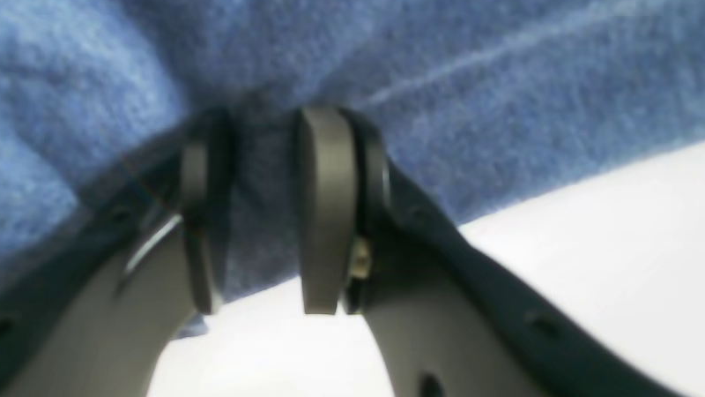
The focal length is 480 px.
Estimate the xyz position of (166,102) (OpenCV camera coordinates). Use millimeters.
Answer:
(-39, -20, 96)

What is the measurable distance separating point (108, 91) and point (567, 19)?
3.82 inches

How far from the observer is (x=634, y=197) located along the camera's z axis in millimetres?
136

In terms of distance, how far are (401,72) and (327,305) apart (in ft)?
0.170

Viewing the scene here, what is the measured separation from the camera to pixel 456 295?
0.233 ft

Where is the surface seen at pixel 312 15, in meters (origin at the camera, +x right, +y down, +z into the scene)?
(-0.008, -0.038, 0.097)

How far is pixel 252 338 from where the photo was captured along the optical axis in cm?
13.4

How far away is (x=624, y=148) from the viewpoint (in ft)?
0.398

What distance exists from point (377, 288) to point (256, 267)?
3.6 cm

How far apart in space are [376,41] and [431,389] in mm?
67

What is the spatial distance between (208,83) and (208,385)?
9.0cm

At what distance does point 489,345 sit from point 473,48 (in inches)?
2.62

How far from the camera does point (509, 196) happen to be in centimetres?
12.2

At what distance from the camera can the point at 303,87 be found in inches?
4.04

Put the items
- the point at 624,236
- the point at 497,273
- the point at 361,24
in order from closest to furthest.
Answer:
1. the point at 497,273
2. the point at 361,24
3. the point at 624,236

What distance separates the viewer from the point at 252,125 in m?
0.104

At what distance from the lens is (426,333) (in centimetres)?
7.9

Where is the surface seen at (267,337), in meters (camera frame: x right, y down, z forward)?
(-0.024, 0.039, 0.134)

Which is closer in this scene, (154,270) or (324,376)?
(154,270)

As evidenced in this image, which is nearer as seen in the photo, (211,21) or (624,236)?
(211,21)

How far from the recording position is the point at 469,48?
10.7 centimetres

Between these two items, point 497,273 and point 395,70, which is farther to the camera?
point 395,70

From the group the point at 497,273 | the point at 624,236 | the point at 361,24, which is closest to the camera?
the point at 497,273
